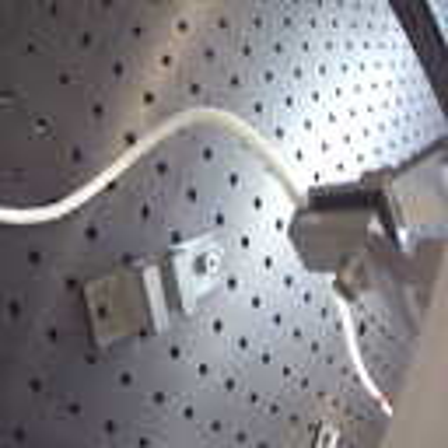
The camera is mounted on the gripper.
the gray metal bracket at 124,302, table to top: 0.03 m
